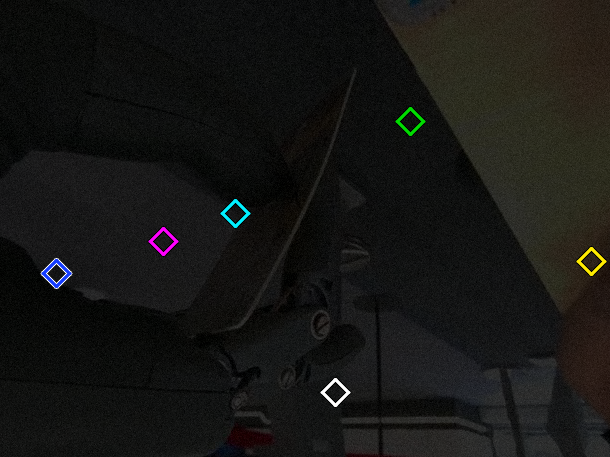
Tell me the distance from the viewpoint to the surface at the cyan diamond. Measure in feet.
5.6
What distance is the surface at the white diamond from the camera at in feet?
4.0
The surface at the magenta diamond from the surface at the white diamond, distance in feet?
3.7
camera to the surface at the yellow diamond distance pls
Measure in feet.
1.2
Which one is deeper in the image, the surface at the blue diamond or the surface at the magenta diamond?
surface at the blue diamond
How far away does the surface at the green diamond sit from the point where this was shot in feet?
4.0
